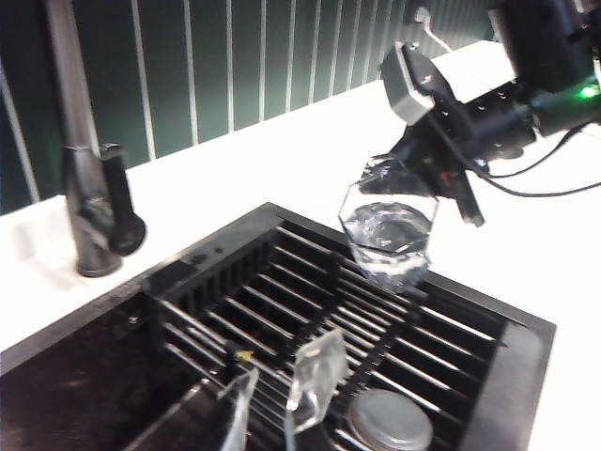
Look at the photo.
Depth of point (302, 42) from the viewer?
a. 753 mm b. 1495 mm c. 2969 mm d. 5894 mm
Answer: a. 753 mm
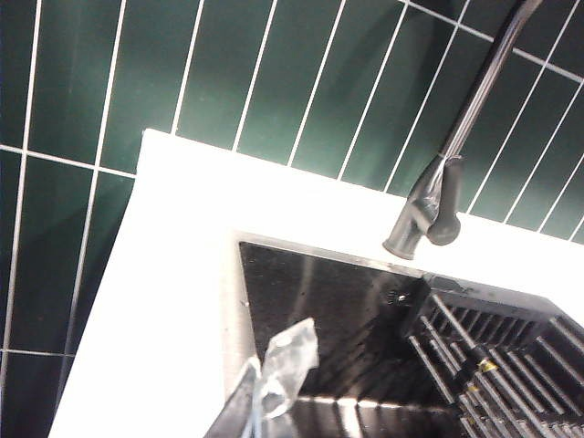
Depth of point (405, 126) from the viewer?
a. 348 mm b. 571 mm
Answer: b. 571 mm
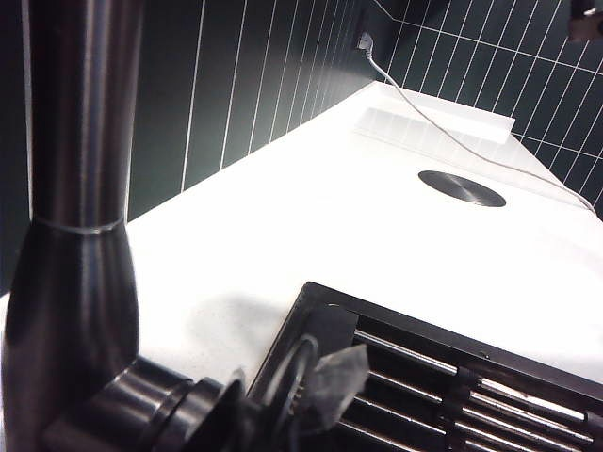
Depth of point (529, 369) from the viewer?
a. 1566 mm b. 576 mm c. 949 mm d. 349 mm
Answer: d. 349 mm
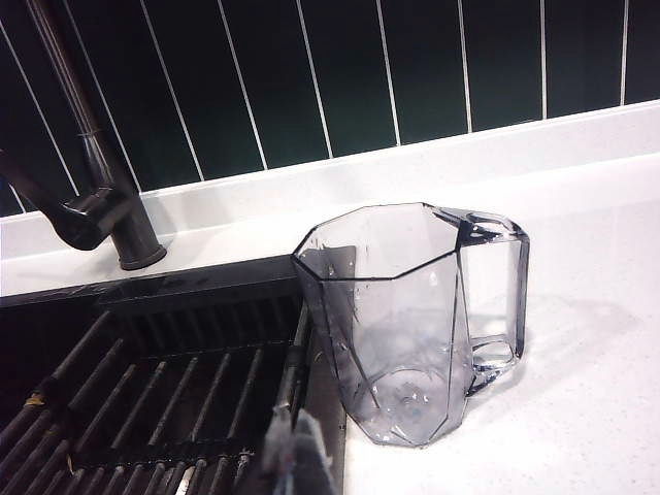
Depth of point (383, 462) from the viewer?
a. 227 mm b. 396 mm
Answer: a. 227 mm
